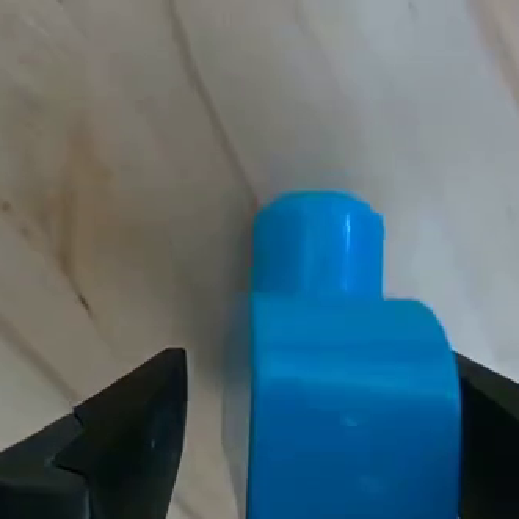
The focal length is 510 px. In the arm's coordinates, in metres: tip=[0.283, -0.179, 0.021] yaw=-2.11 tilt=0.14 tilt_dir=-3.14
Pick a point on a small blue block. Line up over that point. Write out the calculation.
Small blue block: at (347, 377)
Spot straight below the gripper: (301, 372)
Gap right in the picture ≈ 0.001 m
Gap up in the picture ≈ 0.020 m
Picture right, in the arm's axes = (cos(yaw), sin(yaw)) = (cos(-2.11), sin(-2.11)) = (-0.513, -0.858)
Picture up, in the arm's axes = (-sin(yaw), cos(yaw)) = (0.858, -0.513)
Move = gap right × picture right + gap up × picture up = 0.001 × (-0.513, -0.858) + 0.020 × (0.858, -0.513) = (0.017, -0.011) m
Goal = tip + move = (0.283, -0.179) + (0.017, -0.011) = (0.300, -0.190) m
Length of the move = √(0.017² + (-0.011)²) = 0.02025 m
Lined up before the move (within 0.02 m)? 0.02025 ≥ 0.02, so no
